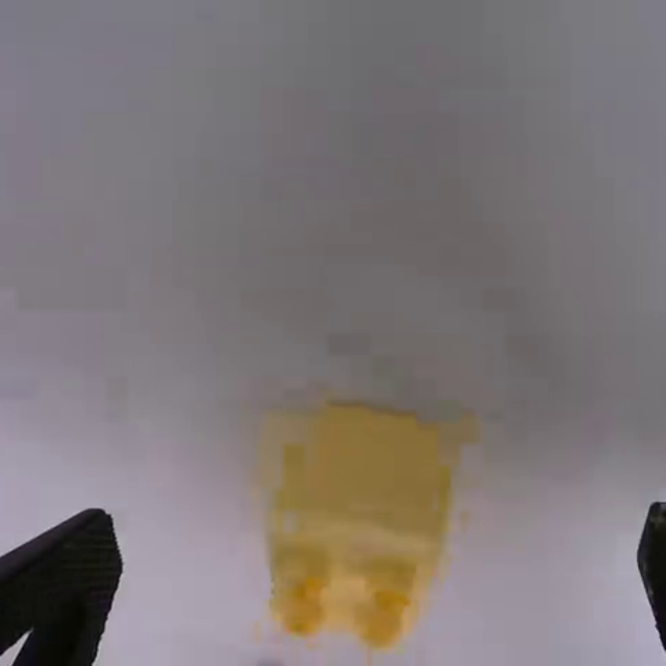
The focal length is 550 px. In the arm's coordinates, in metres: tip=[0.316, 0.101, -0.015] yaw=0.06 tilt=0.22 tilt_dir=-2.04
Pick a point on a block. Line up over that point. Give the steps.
Block: pixel (365, 501)
Spot straight below the gripper: (387, 460)
Gap right in the picture ≈ -0.004 m
Gap up in the picture ≈ -0.006 m
Picture right, in the arm's axes = (cos(yaw), sin(yaw)) = (cos(0.06), sin(0.06)) = (0.998, 0.060)
Picture up, in the arm's axes = (-sin(yaw), cos(yaw)) = (-0.060, 0.998)
Move = gap right × picture right + gap up × picture up = -0.004 × (0.998, 0.060) + (-0.006) × (-0.060, 0.998) = (-0.004, -0.006) m
New position = tip + move = (0.316, 0.101) + (-0.004, -0.006) = (0.312, 0.095) m
Distance to move = √((-0.004)² + (-0.006)²) = 0.007 m
Lined up to begin with (within 0.02 m)? 0.007 < 0.02, so yes
